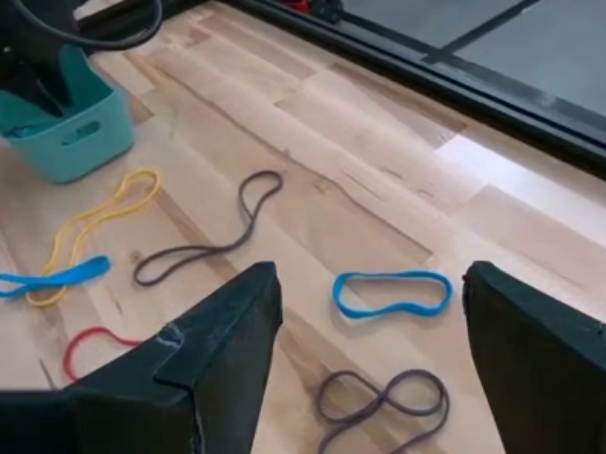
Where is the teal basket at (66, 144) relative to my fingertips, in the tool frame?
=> Left 23.2 cm, down 4.3 cm, forward 30.9 cm.
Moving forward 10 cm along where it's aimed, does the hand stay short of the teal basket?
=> Yes.
